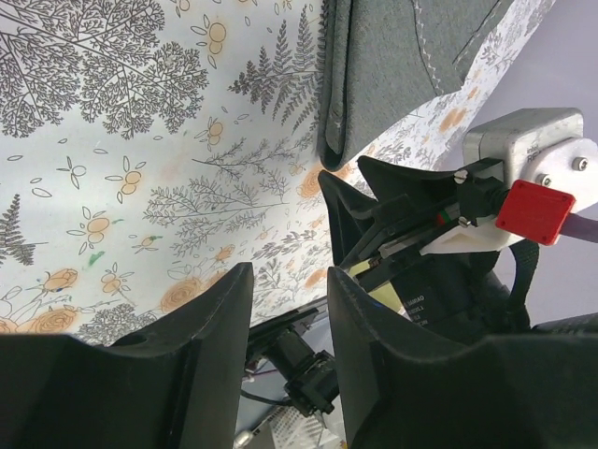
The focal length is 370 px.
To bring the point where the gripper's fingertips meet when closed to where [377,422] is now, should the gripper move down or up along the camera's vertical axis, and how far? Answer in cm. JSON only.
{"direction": "down", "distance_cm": 1.7}

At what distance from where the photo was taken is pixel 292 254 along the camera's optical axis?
0.450 m

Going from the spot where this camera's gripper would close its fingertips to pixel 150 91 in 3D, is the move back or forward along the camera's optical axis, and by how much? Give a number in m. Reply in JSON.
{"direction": "forward", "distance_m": 0.043}

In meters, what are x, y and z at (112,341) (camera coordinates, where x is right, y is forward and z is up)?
(-0.150, 0.305, -0.095)

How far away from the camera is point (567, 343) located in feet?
0.109

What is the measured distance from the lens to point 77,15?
150mm

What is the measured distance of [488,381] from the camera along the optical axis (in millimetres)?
34

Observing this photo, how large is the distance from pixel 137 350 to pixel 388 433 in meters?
0.046

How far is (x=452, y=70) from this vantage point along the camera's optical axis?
1.336 ft

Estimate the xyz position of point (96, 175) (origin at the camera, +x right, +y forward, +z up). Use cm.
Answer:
(-10.8, 20.1, 2.9)

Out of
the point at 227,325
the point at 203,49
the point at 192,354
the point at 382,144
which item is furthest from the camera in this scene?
the point at 382,144

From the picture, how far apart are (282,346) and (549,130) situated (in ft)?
1.634

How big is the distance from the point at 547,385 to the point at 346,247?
0.768 feet

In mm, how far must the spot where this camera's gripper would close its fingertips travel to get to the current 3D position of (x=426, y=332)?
75

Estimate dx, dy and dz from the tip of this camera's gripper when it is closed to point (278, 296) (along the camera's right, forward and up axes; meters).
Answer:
(-0.016, 0.354, -0.076)

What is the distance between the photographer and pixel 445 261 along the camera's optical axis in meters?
0.203

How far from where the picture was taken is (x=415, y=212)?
0.187 metres

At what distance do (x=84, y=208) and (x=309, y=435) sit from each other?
3.394 feet

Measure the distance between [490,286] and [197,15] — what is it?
210 mm

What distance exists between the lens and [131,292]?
28.3 centimetres

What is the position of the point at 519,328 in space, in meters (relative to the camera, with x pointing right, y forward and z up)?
(0.118, 0.187, -0.052)

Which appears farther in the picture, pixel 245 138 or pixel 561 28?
pixel 561 28

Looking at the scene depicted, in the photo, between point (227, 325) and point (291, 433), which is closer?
point (227, 325)

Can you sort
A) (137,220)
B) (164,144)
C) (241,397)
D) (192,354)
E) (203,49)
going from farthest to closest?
1. (241,397)
2. (137,220)
3. (164,144)
4. (203,49)
5. (192,354)

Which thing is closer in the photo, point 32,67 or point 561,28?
point 32,67

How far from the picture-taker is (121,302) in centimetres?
28.2

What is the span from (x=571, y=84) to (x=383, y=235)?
590 mm
